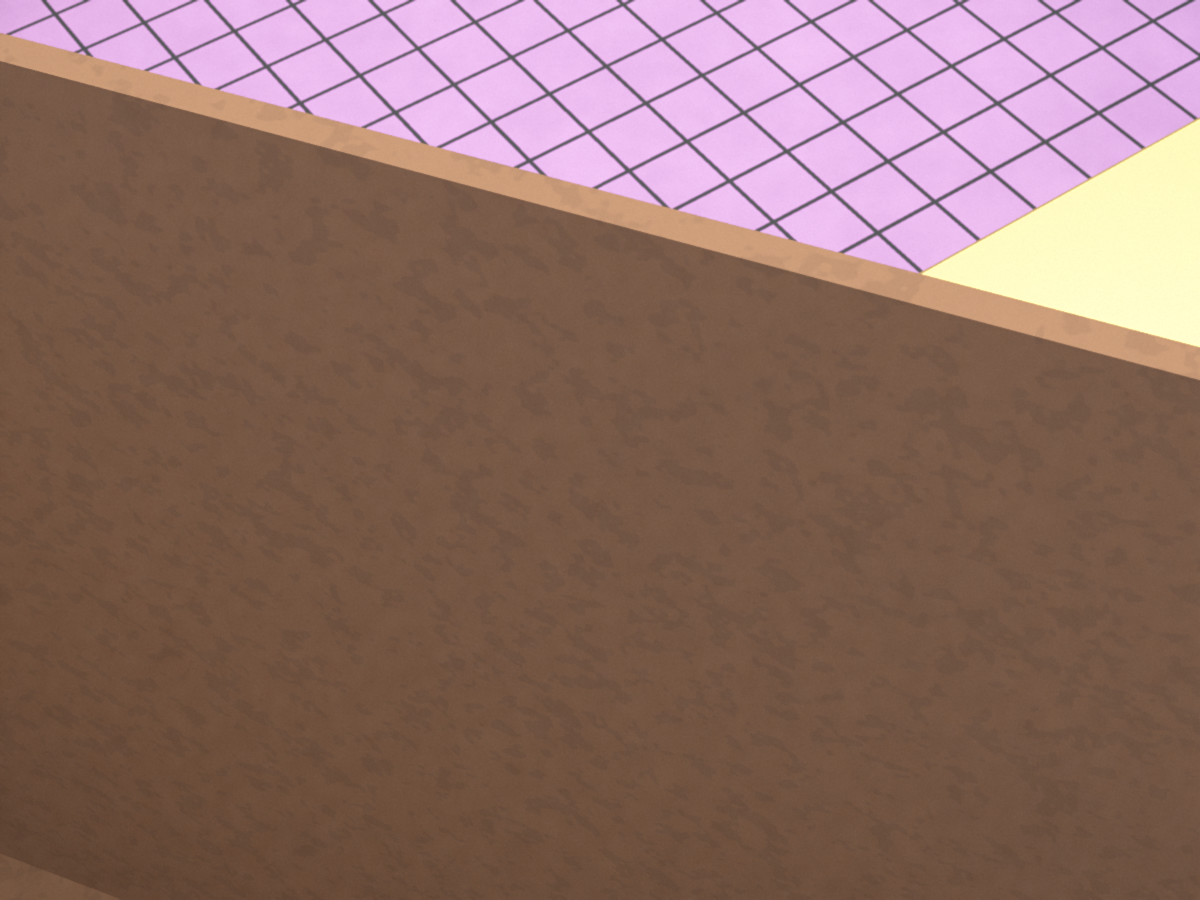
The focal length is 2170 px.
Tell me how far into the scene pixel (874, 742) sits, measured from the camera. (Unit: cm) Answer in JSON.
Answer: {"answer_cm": 26.7}
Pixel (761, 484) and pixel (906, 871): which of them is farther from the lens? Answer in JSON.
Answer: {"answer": "pixel (906, 871)"}
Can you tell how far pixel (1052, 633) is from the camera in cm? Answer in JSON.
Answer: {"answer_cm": 23.7}
